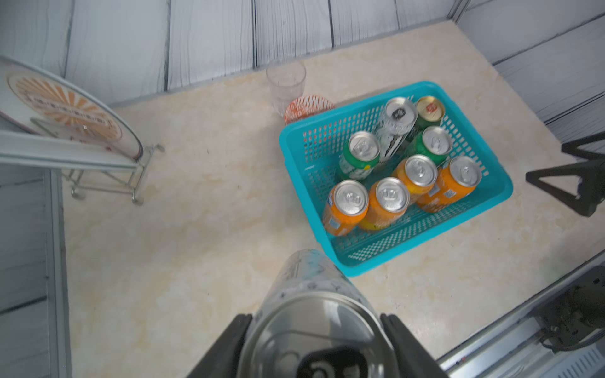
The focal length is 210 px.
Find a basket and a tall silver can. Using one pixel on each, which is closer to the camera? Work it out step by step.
Basket: at (314, 139), depth ≈ 41.2 cm
Tall silver can: at (314, 347), depth ≈ 7.0 cm
Depths: 7.0 < 41.2
Answer: tall silver can
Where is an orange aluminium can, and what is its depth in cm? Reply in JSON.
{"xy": [389, 193], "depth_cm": 32.8}
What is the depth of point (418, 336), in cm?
36.9
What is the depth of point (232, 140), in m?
0.476
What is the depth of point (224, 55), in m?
0.519
